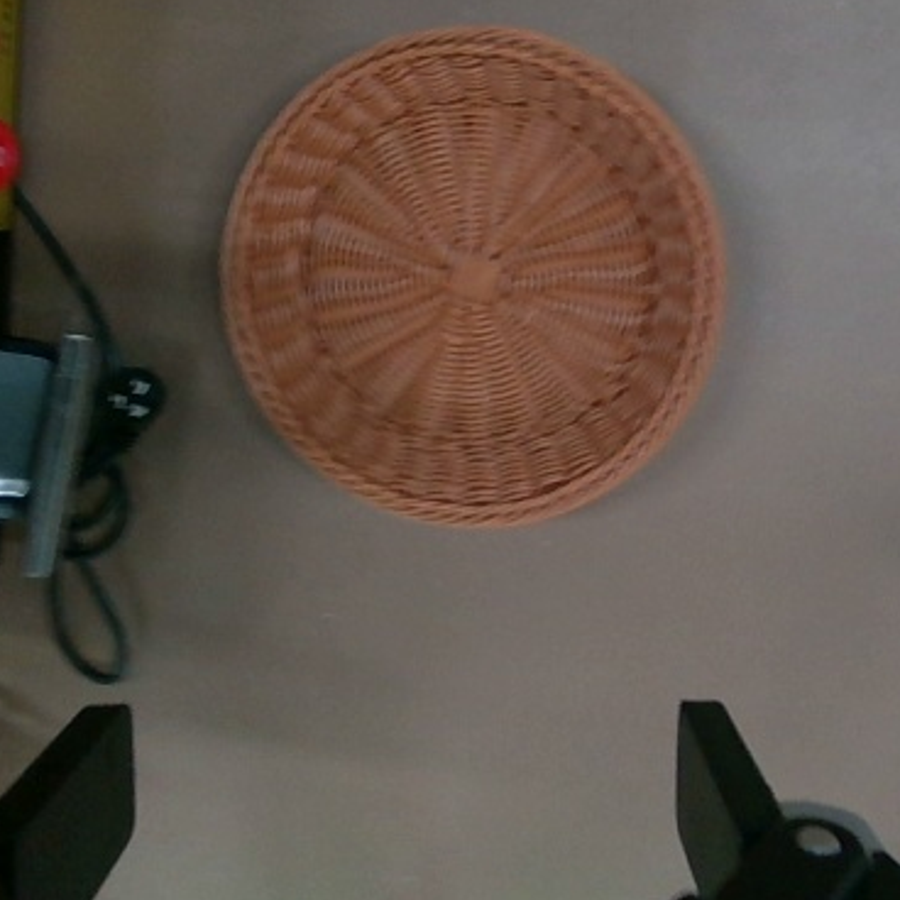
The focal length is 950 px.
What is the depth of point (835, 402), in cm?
61.0
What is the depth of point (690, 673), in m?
0.643
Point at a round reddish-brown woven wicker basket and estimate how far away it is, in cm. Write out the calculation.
Position in the image: (473, 284)
Edge pixels: (223, 276), (722, 276)
Span in pixels = 722 − 223 = 499 px
Real span ≈ 29.0 cm
Distance from the camera = focal length × real span / span in pixels = 950 × 29.0 / 499 = 55.2 cm
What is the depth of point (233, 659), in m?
0.649
